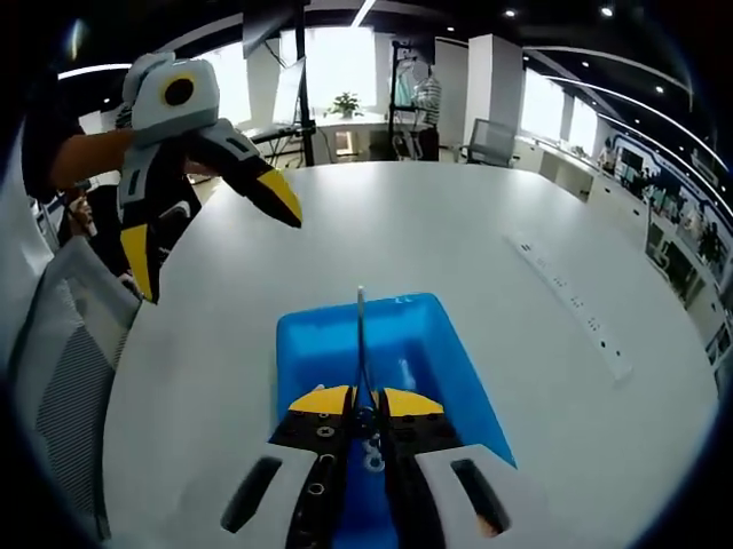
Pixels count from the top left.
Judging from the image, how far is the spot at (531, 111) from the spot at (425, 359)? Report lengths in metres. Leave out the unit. 4.95
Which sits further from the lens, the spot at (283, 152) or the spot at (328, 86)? spot at (283, 152)
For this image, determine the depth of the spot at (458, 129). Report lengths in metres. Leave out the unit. 3.48
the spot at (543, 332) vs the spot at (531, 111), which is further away spot at (531, 111)
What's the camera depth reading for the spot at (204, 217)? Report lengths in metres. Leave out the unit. 0.42
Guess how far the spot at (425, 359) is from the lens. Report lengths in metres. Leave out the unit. 0.19
